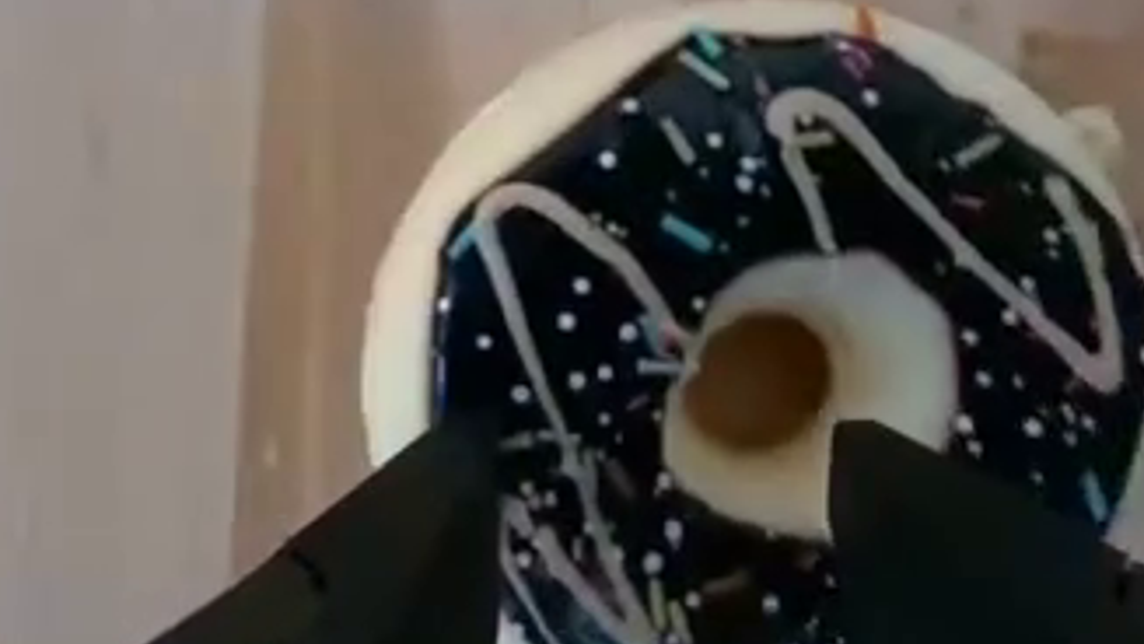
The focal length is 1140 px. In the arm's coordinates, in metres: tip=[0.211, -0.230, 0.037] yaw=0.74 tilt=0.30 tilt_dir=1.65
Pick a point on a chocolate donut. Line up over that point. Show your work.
Chocolate donut: pixel (795, 358)
Where the gripper would land: (648, 431)
Gap right in the image ≈ 0.020 m
Gap up in the image ≈ 0.007 m
Image right, in the arm's axes = (cos(yaw), sin(yaw)) = (cos(0.74), sin(0.74)) = (0.738, 0.674)
Image up, in the arm's axes = (-sin(yaw), cos(yaw)) = (-0.674, 0.738)
Move = gap right * image right + gap up * image up = 0.020 * (0.738, 0.674) + 0.007 * (-0.674, 0.738) = (0.010, 0.019) m
New position = tip + move = (0.211, -0.230) + (0.010, 0.019) = (0.221, -0.211) m
Length of the move = sqrt(0.010^2 + 0.019^2) = 0.021 m
Already lined up (within 0.02 m)? 0.021 >= 0.02, so no
